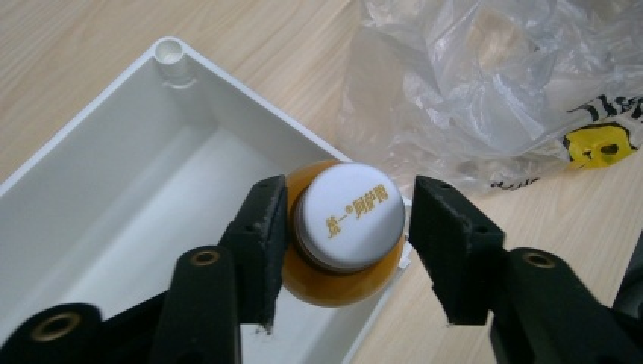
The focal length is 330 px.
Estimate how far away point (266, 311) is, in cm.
7.4
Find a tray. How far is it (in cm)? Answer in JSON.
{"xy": [126, 194], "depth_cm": 24.5}
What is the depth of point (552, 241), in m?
0.274
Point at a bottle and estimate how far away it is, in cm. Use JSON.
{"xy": [341, 255], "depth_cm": 8.6}
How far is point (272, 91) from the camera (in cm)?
28.3
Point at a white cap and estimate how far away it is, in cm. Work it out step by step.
Location: (349, 223)
Edge pixels: (310, 257), (387, 179)
Span in pixels = √((387 - 310)² + (257 - 179)²) = 110 px
Real span ≈ 3.0 cm
Depth = focal length · real span / span in pixels = 330 · 3.0 / 110 = 9.0 cm
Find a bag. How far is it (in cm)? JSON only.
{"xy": [492, 100], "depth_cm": 22.3}
